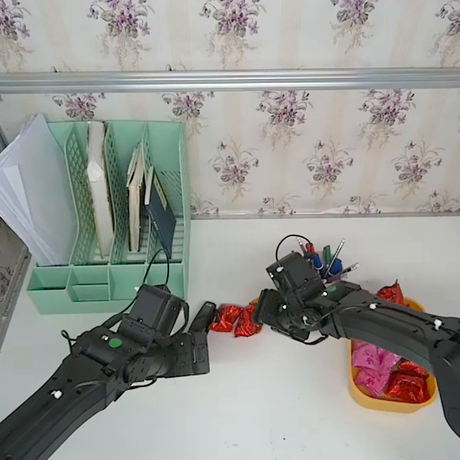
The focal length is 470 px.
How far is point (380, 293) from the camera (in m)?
0.96
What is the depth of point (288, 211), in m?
1.28
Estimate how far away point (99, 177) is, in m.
0.95
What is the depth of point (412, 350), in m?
0.57
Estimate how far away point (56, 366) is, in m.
0.54
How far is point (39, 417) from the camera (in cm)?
47.5
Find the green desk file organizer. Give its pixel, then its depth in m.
(128, 188), 0.999 m
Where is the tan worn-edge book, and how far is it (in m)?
(134, 182), 1.004 m
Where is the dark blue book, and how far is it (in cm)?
(159, 209), 112.7 cm
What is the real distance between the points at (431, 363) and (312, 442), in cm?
41.5
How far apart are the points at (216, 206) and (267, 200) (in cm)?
13.6
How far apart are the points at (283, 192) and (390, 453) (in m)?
0.67
